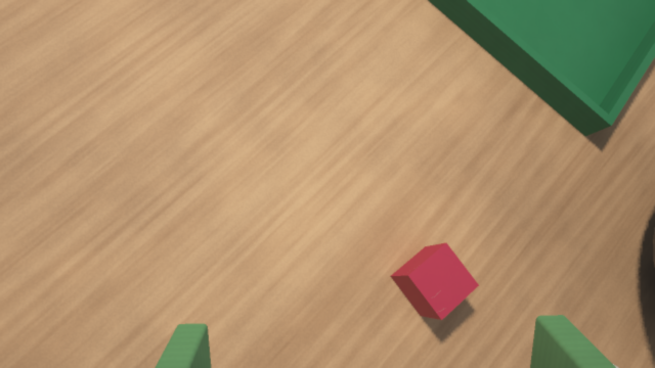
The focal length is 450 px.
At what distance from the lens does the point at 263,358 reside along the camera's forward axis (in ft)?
0.562

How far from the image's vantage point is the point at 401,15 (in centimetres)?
21.6

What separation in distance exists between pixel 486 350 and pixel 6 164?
20.3cm

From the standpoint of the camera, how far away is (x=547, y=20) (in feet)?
0.750

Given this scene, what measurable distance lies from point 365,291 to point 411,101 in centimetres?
8.8

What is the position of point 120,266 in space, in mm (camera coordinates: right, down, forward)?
(-77, 31, 168)

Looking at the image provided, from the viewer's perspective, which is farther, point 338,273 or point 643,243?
point 643,243

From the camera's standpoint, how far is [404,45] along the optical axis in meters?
0.213

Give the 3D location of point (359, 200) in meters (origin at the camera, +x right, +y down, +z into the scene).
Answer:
(0.014, 0.007, 0.192)

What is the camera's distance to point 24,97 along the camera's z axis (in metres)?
0.174

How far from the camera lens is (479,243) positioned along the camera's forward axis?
19.9 centimetres

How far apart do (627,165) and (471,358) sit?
12.7 centimetres

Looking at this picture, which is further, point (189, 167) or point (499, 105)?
point (499, 105)

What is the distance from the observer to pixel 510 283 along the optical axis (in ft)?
0.649

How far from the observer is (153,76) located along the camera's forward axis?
18.6 cm

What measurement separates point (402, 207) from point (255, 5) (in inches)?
4.38

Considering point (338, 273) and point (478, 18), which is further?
point (478, 18)
